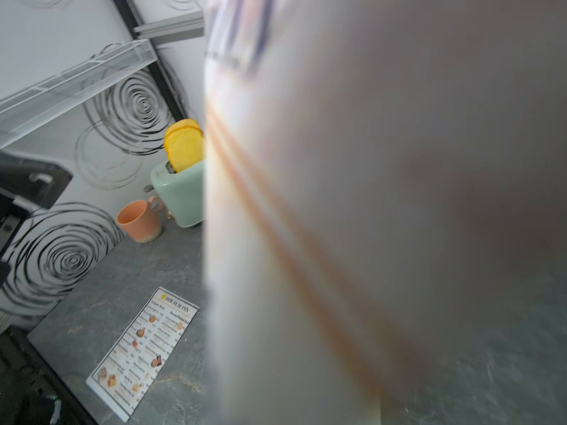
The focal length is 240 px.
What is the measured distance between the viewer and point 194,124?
62.2 centimetres

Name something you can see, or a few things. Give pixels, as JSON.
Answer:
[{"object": "held sheet", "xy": [386, 220]}]

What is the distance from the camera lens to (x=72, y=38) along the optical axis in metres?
0.60

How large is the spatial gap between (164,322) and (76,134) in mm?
546

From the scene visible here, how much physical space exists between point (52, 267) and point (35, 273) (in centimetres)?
3.7

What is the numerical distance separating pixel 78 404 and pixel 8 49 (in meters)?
0.72

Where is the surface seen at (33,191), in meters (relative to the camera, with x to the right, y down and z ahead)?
(-0.213, -0.017, 0.197)

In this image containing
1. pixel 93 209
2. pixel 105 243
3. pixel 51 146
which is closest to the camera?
pixel 51 146

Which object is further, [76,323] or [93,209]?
[93,209]

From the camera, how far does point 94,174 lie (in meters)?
0.70

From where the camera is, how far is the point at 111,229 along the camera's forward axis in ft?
2.53

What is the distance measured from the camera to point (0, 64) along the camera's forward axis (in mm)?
504

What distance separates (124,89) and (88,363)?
0.70 meters

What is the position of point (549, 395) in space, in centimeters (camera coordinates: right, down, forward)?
(37.3, 23.9, 34.3)

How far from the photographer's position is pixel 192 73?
0.77 meters

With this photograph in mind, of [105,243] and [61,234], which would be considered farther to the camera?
[105,243]

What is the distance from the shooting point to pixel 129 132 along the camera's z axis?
0.77 m

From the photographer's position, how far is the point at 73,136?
2.100 ft
